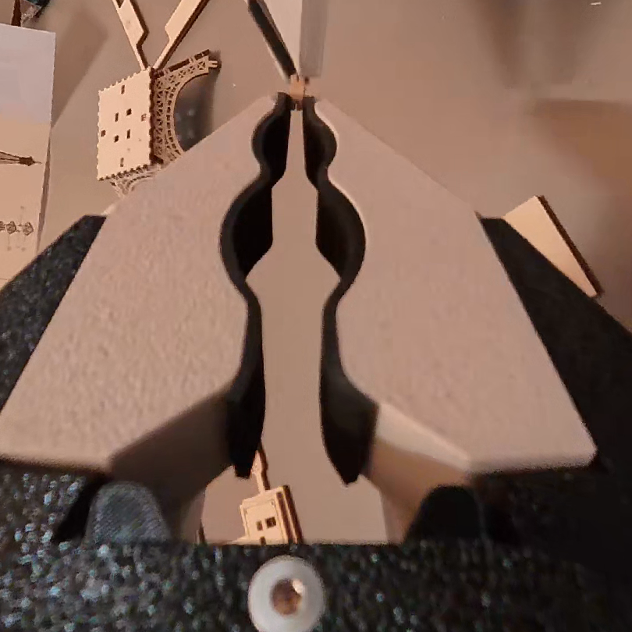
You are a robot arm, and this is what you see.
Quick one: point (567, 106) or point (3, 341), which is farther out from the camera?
point (567, 106)

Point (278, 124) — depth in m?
approximately 0.119 m

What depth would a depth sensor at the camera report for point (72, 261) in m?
approximately 0.088 m

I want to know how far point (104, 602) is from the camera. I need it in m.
approximately 0.056 m

